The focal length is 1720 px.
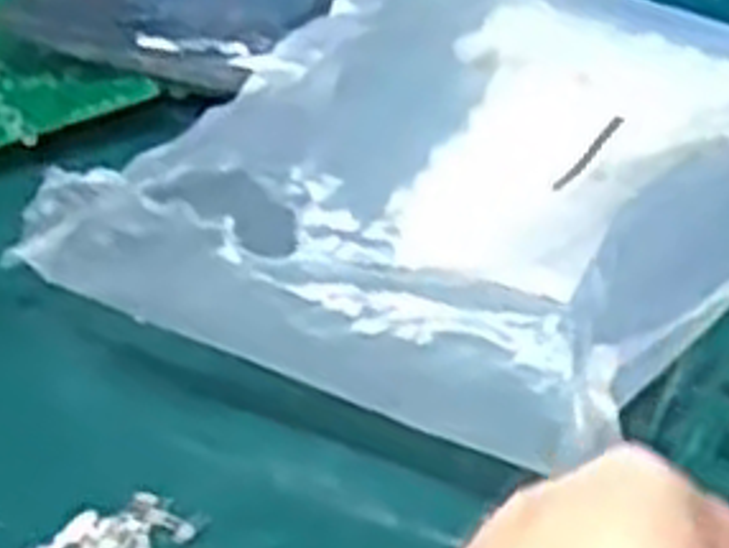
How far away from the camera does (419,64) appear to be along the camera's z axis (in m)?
0.625

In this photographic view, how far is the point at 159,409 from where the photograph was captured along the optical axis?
1.743 feet

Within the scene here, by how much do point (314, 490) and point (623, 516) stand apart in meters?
0.176

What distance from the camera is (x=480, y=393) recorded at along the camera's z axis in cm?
46.3

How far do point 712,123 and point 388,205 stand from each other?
11.4cm

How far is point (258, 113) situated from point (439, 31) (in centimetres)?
8.3

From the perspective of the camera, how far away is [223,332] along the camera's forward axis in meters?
0.506

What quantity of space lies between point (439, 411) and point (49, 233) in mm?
144

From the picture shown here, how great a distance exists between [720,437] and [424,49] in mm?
212

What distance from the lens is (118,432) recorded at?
20.57 inches

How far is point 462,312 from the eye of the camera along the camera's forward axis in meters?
0.470

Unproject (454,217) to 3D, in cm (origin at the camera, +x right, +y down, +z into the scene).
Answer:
(2.9, -1.8, 55.6)

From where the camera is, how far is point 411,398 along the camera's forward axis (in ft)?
1.553

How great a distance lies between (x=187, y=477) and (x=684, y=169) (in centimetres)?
19.1

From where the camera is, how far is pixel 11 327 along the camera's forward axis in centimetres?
55.7

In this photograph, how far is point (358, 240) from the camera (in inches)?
21.28

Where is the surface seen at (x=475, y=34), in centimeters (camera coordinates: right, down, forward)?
(4.1, -8.9, 64.2)

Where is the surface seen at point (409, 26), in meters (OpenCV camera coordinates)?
(0.017, -0.092, 0.645)
